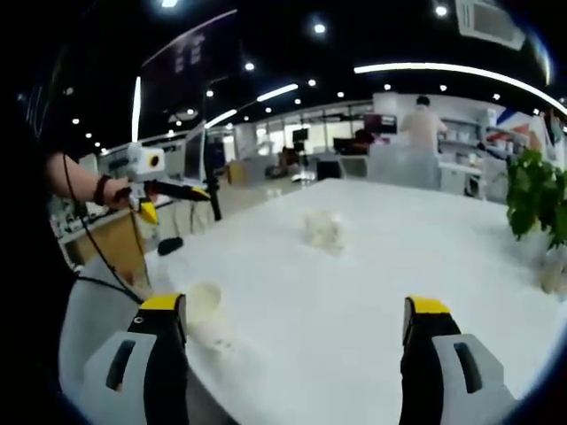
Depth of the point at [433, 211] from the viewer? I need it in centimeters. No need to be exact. Roughly 59 centimeters
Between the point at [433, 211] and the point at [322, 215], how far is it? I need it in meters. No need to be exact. Roughly 0.51 meters
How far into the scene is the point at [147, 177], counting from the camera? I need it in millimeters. Roughly 279 millimeters
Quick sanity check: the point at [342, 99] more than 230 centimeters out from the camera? Yes
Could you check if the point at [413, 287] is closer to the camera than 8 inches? No
